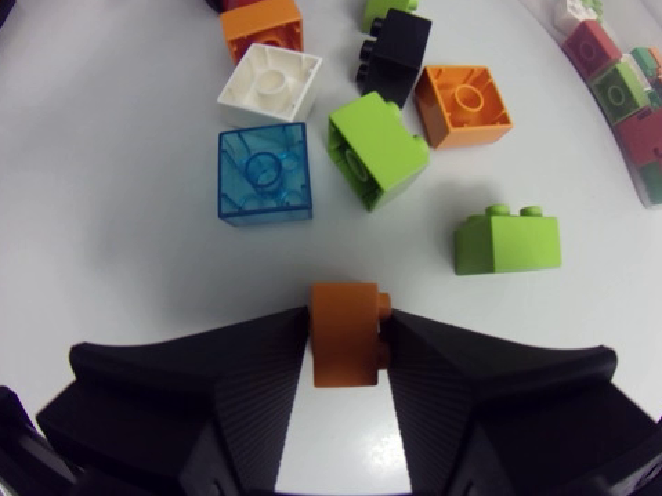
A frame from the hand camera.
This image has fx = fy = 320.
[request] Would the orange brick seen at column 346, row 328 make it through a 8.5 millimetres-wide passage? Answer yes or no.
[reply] No
